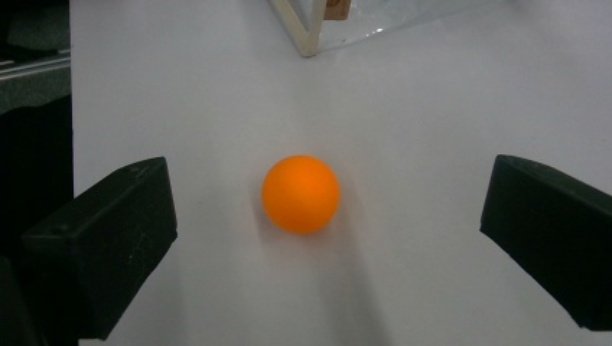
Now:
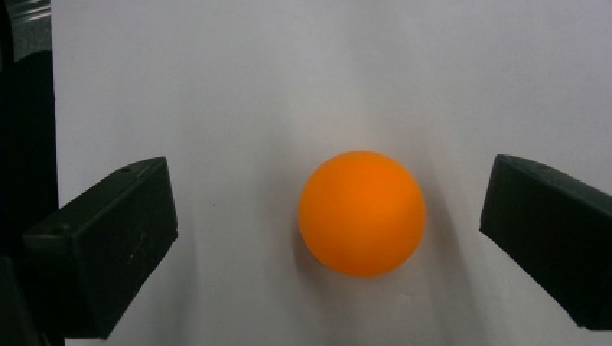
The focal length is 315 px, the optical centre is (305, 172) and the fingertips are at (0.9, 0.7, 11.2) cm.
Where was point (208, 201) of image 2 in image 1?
[195, 199]
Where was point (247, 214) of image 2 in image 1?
[224, 208]
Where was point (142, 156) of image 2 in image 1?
[142, 158]
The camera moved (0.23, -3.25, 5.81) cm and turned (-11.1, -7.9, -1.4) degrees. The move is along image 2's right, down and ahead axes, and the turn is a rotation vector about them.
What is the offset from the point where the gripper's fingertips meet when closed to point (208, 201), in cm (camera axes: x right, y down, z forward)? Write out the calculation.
Match in image 1: (195, 199)
Lens distortion: small
Corrected for the turn = (195, 199) rotated by (11.1, 7.9, 1.4) degrees = (242, 136)
Disparity in y = 136 − 201 = -65 px
Pixels from centre = 136 − 172 = -36 px
Depth = (focal length × move down − pixels from centre × move ahead) / disparity = (315 × (-3.25) − (-36) × 5.81) / (-65) = (-1023.75 − (-209.16)) / (-65) = -814.59 / (-65) = 12.5 cm
Right of the camera = (x − centre x) × depth / focal length = (208 − 305) × 12.5 / 315 = -3.8 cm
Down from the camera = (y − centre y) × depth / focal length = (201 − 172) × 12.5 / 315 = 1.2 cm
Offset = (right, down, depth) − fingertips = (-3.8, 1.2, 12.5) − (0.9, 0.7, 11.2) = (-4.7, 0.5, 1.3) cm
Between the fingers? maybe
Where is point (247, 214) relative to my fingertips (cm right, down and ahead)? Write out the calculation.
Match in image 1: (224, 208)
Lens distortion: small
Corrected for the turn = (224, 208) rotated by (11.1, 7.9, 1.4) degrees = (269, 145)
Disparity in y = 145 − 214 = -69 px
Pixels from centre = 145 − 172 = -27 px
Depth = (focal length × move down − pixels from centre × move ahead) / disparity = (315 × (-3.25) − (-27) × 5.81) / (-69) = (-1023.75 − (-156.87)) / (-69) = -866.88 / (-69) = 12.6 cm
Right of the camera = (x − centre x) × depth / focal length = (247 − 305) × 12.6 / 315 = -2.3 cm
Down from the camera = (y − centre y) × depth / focal length = (214 − 172) × 12.6 / 315 = 1.7 cm
Offset = (right, down, depth) − fingertips = (-2.3, 1.7, 12.6) − (0.9, 0.7, 11.2) = (-3.2, 1.0, 1.4) cm
Between the fingers? maybe
